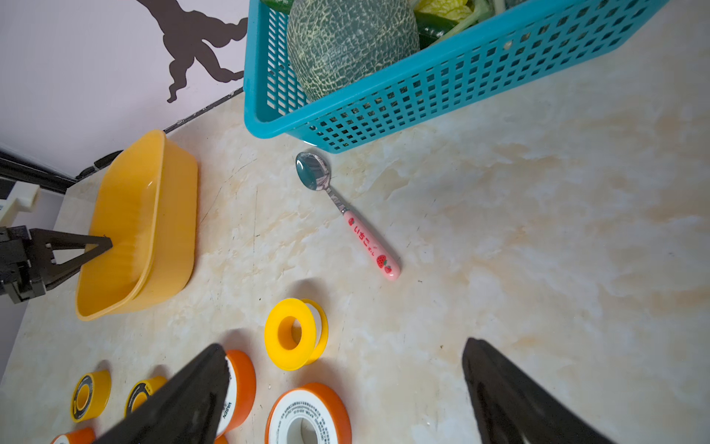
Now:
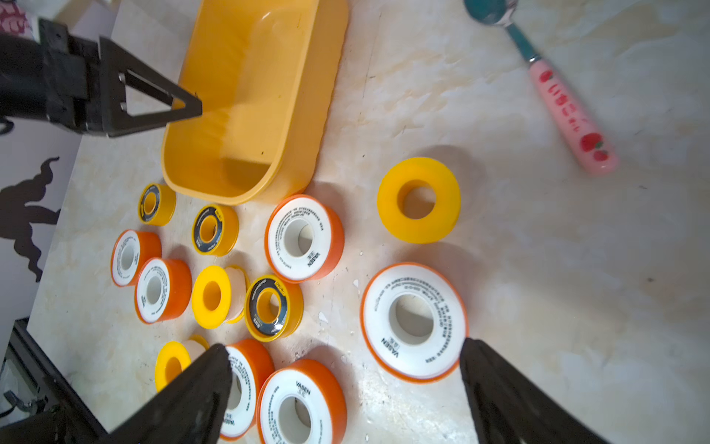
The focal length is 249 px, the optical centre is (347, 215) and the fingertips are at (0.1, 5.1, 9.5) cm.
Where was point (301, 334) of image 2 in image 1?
out of view
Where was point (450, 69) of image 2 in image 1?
[304, 222]
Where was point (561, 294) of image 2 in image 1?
[399, 376]
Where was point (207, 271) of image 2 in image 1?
out of view
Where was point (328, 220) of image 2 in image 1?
[233, 369]
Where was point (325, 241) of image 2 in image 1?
[234, 388]
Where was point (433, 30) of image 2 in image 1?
[289, 197]
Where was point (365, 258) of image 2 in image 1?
[273, 391]
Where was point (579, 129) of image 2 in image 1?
[374, 253]
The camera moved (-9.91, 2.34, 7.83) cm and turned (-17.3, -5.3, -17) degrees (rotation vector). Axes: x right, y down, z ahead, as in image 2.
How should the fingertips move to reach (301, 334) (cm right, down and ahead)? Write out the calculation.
Same point in image 1: out of view, so can't triangulate
Depth by eye ≈ 23.0 cm
Right of the camera ≈ -4.2 cm
Down from the camera ≈ 10.3 cm
Offset = (right, down, depth) − fingertips = (-4.2, 10.3, 23.0) − (0.1, 5.1, 9.5) = (-4.3, 5.2, 13.5) cm
Would the fingertips close on that exact spot? no
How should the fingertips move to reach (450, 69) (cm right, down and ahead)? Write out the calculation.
Same point in image 1: (304, 222)
Lens distortion: small
Without the rotation = (304, 222) rotated by (17.3, 5.3, 17) degrees = (337, 136)
Disparity in x = 337 − 450 = -113 px
Pixels from centre = 337 − 347 = -10 px
Depth = (focal length × move right − pixels from centre × move ahead) / disparity = (249 × (-9.91) − (-10) × 7.83) / (-113) = (-2467.59 − (-78.3)) / (-113) = -2389.29 / (-113) = 21.1 cm
Right of the camera ≈ 8.8 cm
Down from the camera ≈ -11.5 cm
Offset = (right, down, depth) − fingertips = (8.8, -11.5, 21.1) − (0.1, 5.1, 9.5) = (8.7, -16.6, 11.6) cm
Would the fingertips close on that exact spot? no
